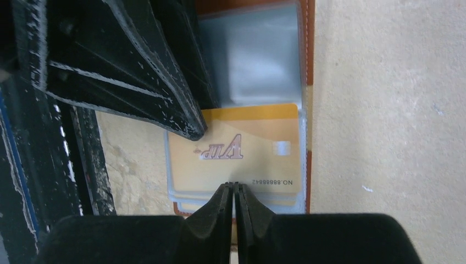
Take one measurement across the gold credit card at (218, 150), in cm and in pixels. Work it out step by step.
Physical size ≈ 8.5 cm
Endpoints: (169, 151), (299, 149)
Size in the image = √((299 − 169)² + (151 − 149)²) = 130 px
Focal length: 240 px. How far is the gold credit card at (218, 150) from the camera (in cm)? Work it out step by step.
Distance from the camera = focal length × physical size / size in the image = 240 × 8.5 / 130 = 15.7 cm
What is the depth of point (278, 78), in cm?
13.3
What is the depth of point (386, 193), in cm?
14.9
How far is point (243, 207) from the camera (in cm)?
9.6
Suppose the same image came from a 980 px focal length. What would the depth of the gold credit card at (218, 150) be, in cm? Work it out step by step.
Distance from the camera = focal length × physical size / size in the image = 980 × 8.5 / 130 = 64.1 cm
